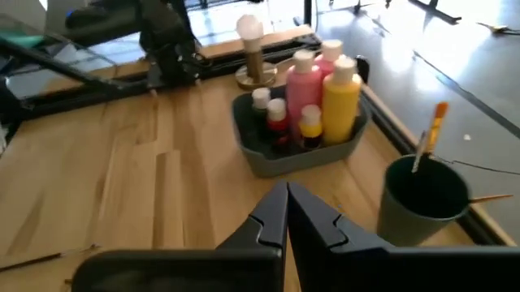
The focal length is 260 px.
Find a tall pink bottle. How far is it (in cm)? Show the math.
Pixel: (304, 73)
Opposite edges: (286, 95), (321, 95)
Size in the image = 321 - 286 = 35 px
True size ~ 5.1 cm
Distance from the camera = focal length * true size / size in the image = 260 * 5.1 / 35 = 37.9 cm
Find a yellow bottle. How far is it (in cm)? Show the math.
Pixel: (342, 82)
Opposite edges: (323, 100), (358, 102)
Size in the image = sqrt((358 - 323)**2 + (102 - 100)**2) = 35 px
True size ~ 4.7 cm
Distance from the camera = focal length * true size / size in the image = 260 * 4.7 / 35 = 34.9 cm
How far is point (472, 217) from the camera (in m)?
0.333
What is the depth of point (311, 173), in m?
0.426
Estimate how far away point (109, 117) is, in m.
0.583
